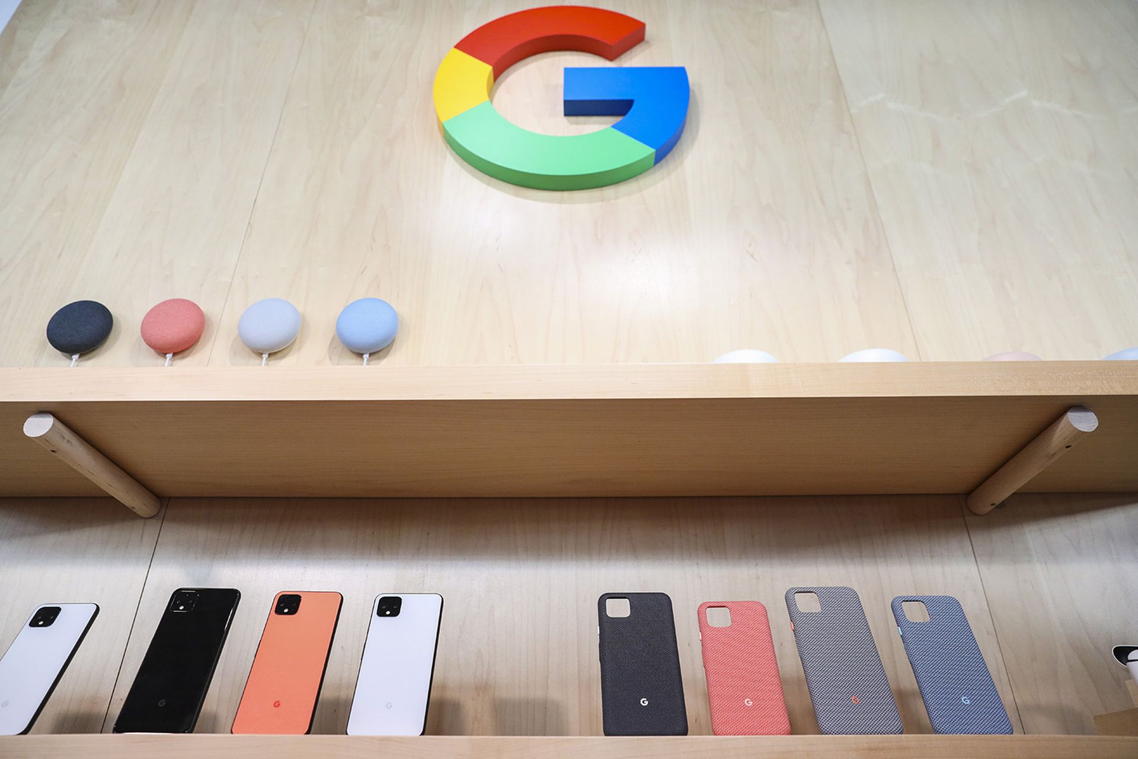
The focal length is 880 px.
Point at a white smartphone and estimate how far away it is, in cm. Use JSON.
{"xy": [398, 666], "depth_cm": 88.2}
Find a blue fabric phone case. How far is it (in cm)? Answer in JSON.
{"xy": [951, 669], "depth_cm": 88.5}
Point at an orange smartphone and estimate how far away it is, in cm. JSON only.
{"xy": [289, 665], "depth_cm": 88.7}
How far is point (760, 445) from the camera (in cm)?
102.6
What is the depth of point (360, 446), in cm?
102.6
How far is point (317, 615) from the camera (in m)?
0.932
